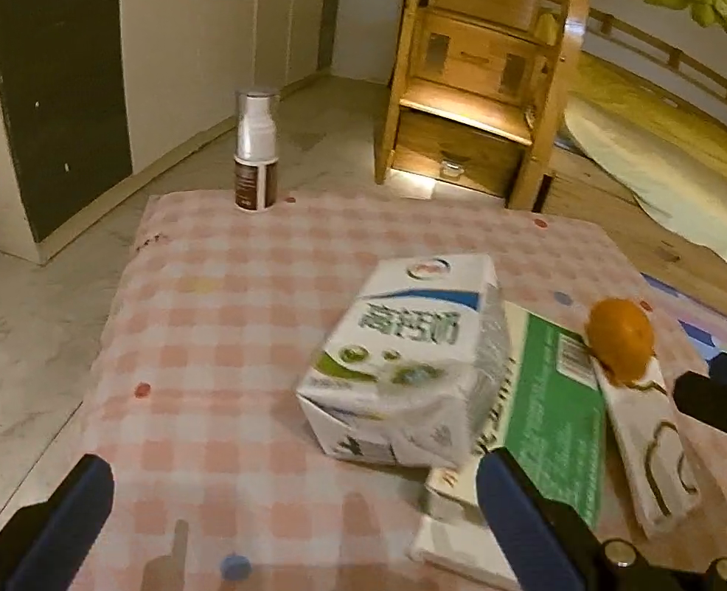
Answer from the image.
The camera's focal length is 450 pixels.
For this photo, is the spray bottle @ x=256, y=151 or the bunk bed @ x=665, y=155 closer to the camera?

the spray bottle

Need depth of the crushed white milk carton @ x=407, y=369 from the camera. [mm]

about 179 millimeters

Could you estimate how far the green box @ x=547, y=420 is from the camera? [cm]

about 19.6 centimeters

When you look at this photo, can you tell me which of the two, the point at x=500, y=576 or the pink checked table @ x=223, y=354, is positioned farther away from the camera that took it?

the pink checked table @ x=223, y=354

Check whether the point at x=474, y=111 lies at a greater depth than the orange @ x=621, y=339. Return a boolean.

true

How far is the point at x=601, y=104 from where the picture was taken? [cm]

about 174.7 centimeters

